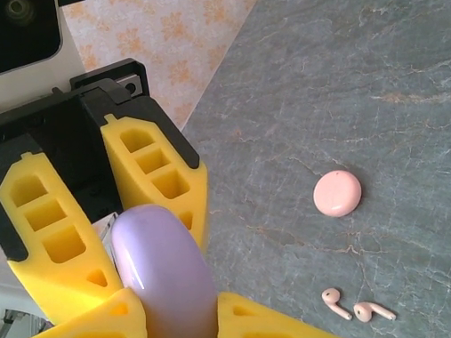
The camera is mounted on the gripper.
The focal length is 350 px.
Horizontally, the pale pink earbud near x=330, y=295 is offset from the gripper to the right.
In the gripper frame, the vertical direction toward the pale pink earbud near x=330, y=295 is down.
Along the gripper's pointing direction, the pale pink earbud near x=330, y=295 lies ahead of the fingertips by 7.2 inches.
